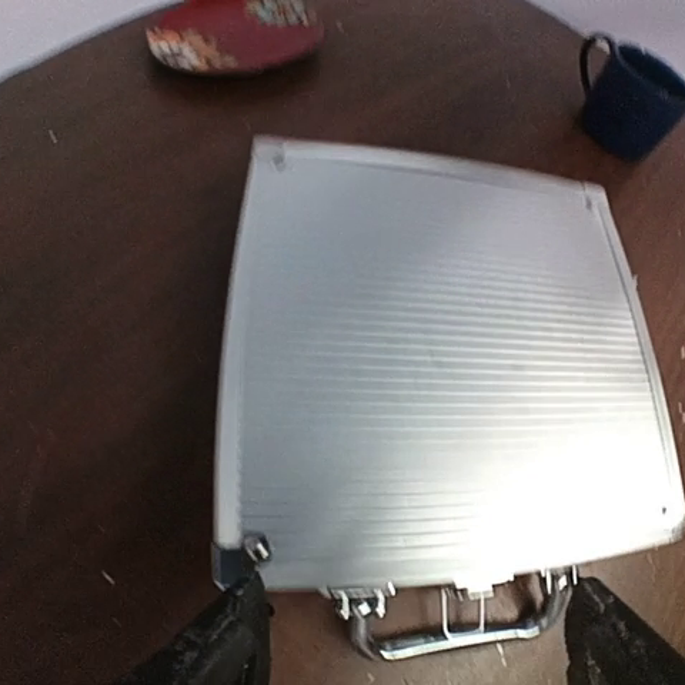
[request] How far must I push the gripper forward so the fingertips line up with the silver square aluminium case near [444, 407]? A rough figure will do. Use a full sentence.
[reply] Moving straight along its axis, the tool tip reaches the level of the silver square aluminium case near [444, 407] after 10 centimeters.
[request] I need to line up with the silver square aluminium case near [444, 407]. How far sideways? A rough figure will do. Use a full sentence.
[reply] Measured left/right from the fingertips, the silver square aluminium case near [444, 407] sits 1 centimeter to the right.
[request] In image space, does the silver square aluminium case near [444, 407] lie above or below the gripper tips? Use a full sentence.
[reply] The silver square aluminium case near [444, 407] appears above the gripper tips in the photo.
